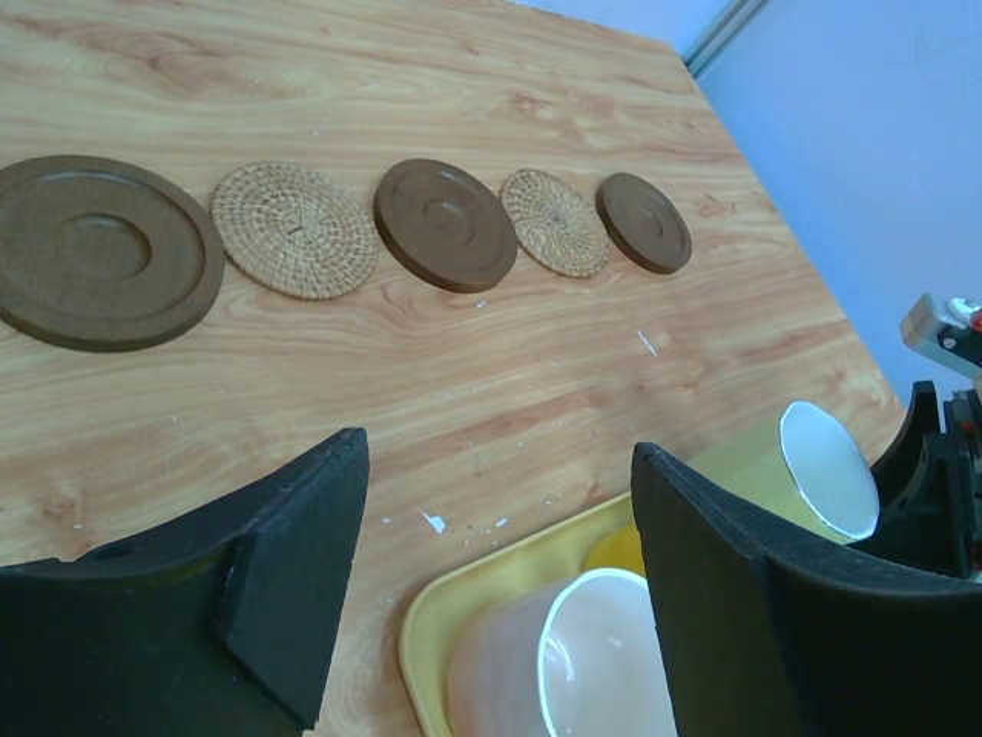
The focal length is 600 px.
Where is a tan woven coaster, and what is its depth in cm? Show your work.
Pixel: (292, 229)
Edge pixels: (215, 191), (372, 269)
Span in pixels = sqrt((372 - 215)**2 + (269 - 191)**2) = 175 px
Physical span ~ 9.8 cm
Distance from the camera = focal length * physical span / span in pixels = 600 * 9.8 / 175 = 33.6 cm
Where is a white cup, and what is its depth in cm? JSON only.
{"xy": [560, 660], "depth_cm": 31.0}
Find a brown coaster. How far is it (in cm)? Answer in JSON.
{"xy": [111, 254], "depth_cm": 29.5}
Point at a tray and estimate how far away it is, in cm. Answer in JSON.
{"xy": [550, 556], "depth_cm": 35.3}
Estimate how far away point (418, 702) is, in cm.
27.3
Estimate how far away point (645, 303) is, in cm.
52.0
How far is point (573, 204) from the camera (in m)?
0.521
